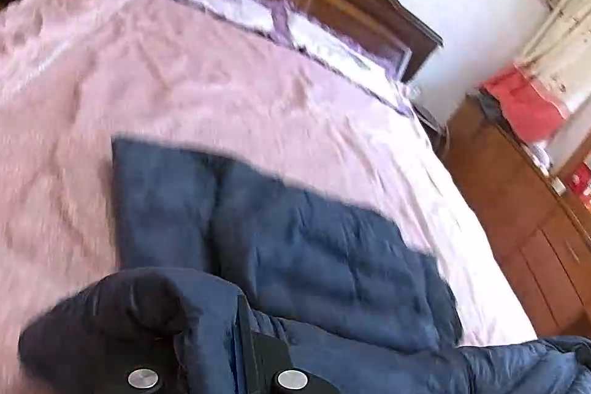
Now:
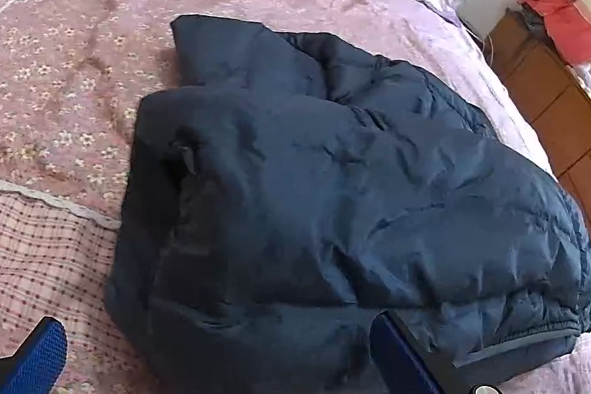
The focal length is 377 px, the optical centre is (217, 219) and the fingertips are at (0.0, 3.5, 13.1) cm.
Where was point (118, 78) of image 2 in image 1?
[69, 182]
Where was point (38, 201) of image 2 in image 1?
[6, 258]
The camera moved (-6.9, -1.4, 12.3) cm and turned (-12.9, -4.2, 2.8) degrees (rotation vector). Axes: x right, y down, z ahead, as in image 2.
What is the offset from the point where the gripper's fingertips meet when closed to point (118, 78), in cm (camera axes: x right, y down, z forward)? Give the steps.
Match in image 1: (69, 182)
Lens distortion: too large to triangulate
Estimated depth: about 30.9 cm
Right of the camera: about -8.8 cm
Down from the camera: about -12.5 cm
From the fingertips = (right, down, depth) - fingertips = (-8.8, -12.5, 30.9) - (0.0, 3.5, 13.1) = (-8.8, -16.0, 17.8) cm
Between the fingers? no
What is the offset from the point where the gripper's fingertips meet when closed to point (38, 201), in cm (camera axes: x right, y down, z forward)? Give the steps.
Match in image 1: (6, 258)
Lens distortion: too large to triangulate
Estimated depth: about 21.5 cm
Right of the camera: about -11.1 cm
Down from the camera: about -1.1 cm
From the fingertips = (right, down, depth) - fingertips = (-11.1, -1.1, 21.5) - (0.0, 3.5, 13.1) = (-11.1, -4.6, 8.4) cm
Between the fingers? no
